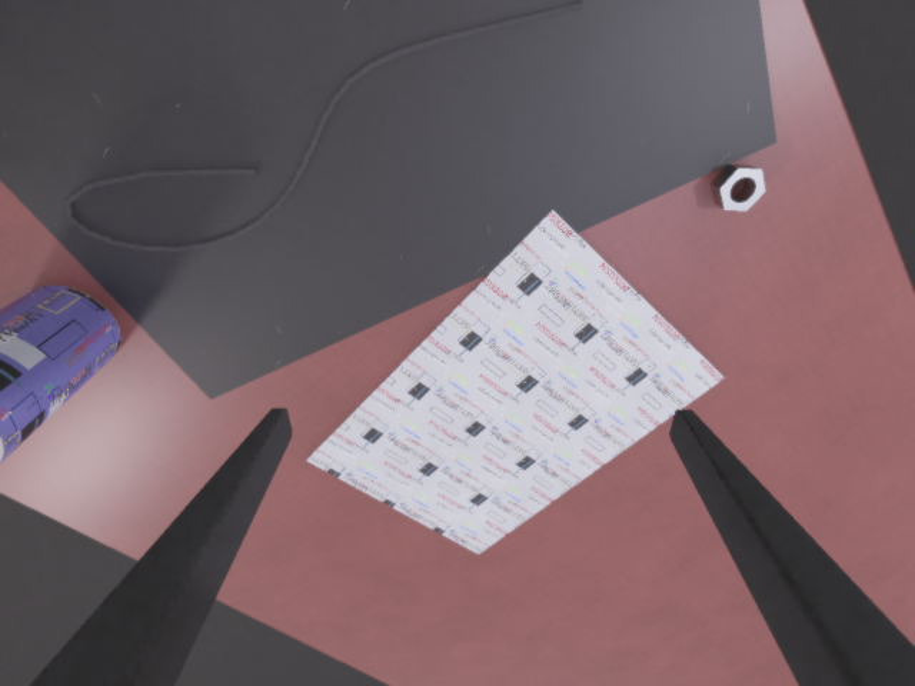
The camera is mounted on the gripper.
**Question:** Looking at the gripper, is the sheet of paper at [518, 393] off to its left or its right?
**Answer:** right

**Question:** Figure out the distance from the fingertips to the spot at [70, 115]. I need it in centimeters. Just the number.
**Answer:** 31.9

**Question:** How far in front of the tool tip does the sheet of paper at [518, 393] sit along the approach axis, ignoring sideways offset, in centimeters? Just the number.
**Answer:** 22.6

**Question:** Give the along-axis distance from the fingertip plane to the nut at [745, 193]. I need it in centimeters. Just the number.
**Answer:** 22.4

**Question:** Break down the path from the hand to the spot at [642, 432] into its three gripper-frame parts. I need it in centimeters. Just the number. Positive means right and down and forward.
**Answer:** (+15.2, +19.8, +23.3)

